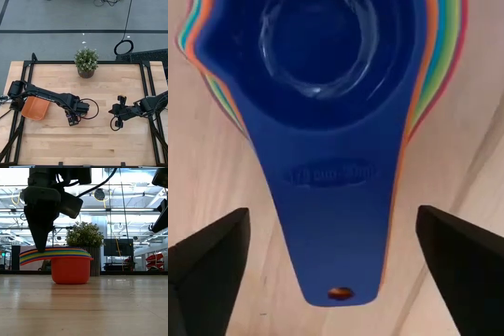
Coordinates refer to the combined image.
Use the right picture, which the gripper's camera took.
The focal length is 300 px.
> The dark blue cup at (335, 102): nearer than 100 millimetres to the end effector's fingertips? Write 1 for yes and 0 for no.
1
